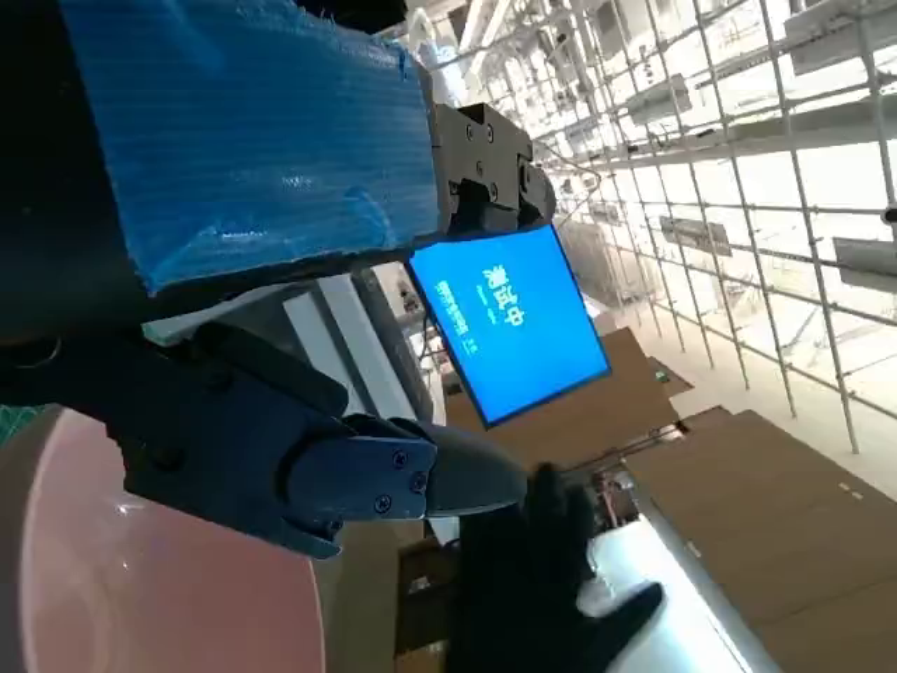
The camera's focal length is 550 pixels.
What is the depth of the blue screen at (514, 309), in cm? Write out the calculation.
Real span ≈ 33.5 cm
Opposite edges: (447, 341), (576, 282)
Apparent span = sqrt((576 - 447)^2 + (341 - 282)^2) = 142 px
Distance = focal length * real span / apparent span = 550 * 33.5 / 142 = 129.8 cm
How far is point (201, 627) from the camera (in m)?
0.303
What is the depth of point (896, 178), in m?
2.587
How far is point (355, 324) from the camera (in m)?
1.056
